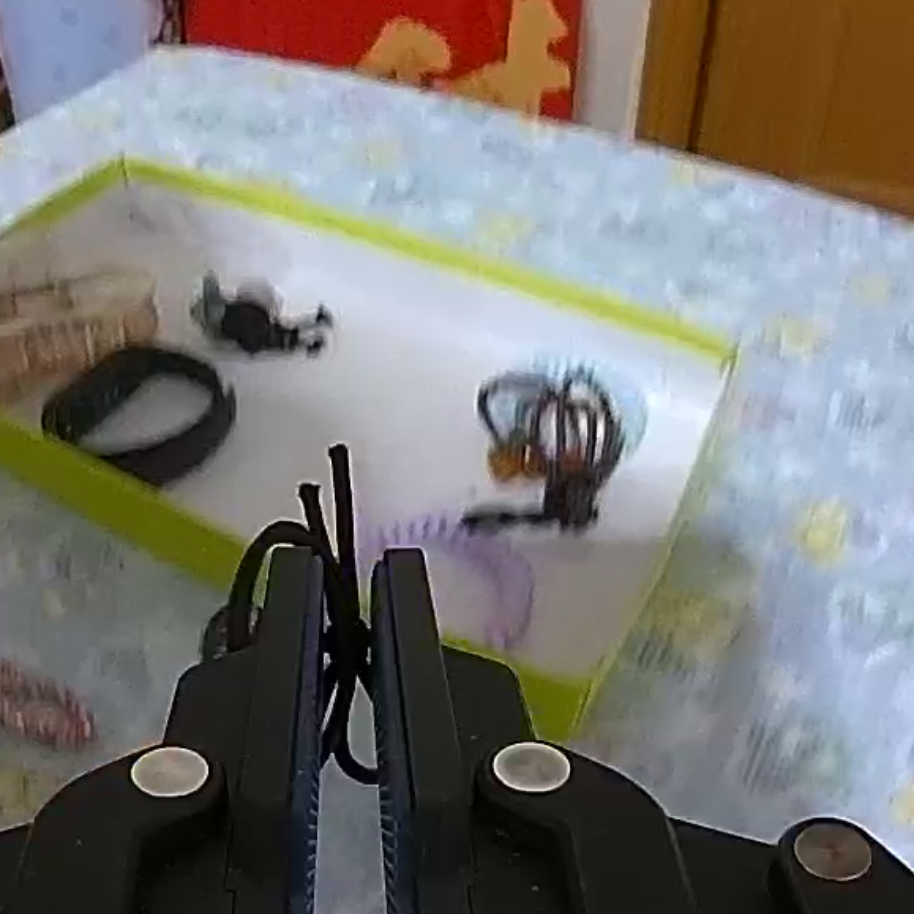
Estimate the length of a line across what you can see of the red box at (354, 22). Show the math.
Physical size ≈ 39.2 cm
Endpoints: (185, 22), (580, 22)
Apparent size = 580 − 185 = 395 px
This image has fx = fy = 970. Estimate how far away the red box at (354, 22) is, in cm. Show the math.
Depth = focal length × physical size / apparent size = 970 × 39.2 / 395 = 96.3 cm
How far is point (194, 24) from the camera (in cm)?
94.0
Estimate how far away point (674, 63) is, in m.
1.027
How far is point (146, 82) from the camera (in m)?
0.574
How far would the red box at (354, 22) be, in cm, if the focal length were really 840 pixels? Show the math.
Depth = focal length × physical size / apparent size = 840 × 39.2 / 395 = 83.4 cm
